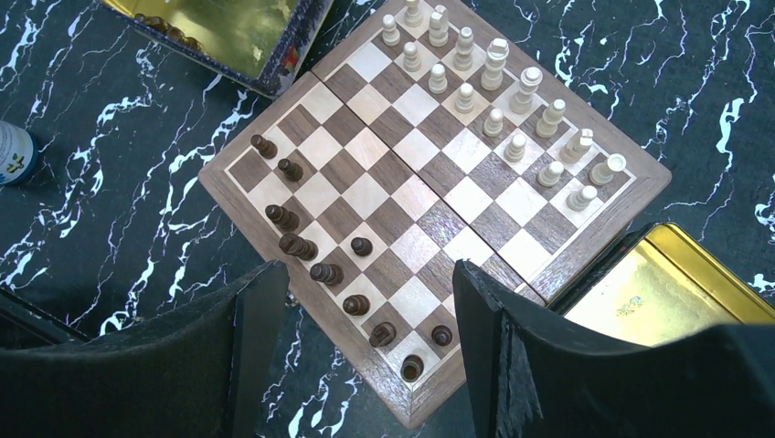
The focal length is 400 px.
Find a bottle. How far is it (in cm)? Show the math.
Position in the image: (17, 143)
Opposite edges: (19, 128), (19, 182)
Size in the image = 182 - 128 = 54 px
Actual size ≈ 5.7 cm
Distance = focal length * actual size / size in the image = 400 * 5.7 / 54 = 42.2 cm
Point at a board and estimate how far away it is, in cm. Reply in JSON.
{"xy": [410, 184], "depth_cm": 33.1}
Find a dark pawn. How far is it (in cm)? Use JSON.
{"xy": [283, 218], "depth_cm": 31.2}
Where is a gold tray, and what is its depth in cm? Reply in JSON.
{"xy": [668, 292], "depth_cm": 31.0}
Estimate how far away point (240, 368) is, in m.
0.101
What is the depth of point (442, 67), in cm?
32.0
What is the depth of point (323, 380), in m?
0.335
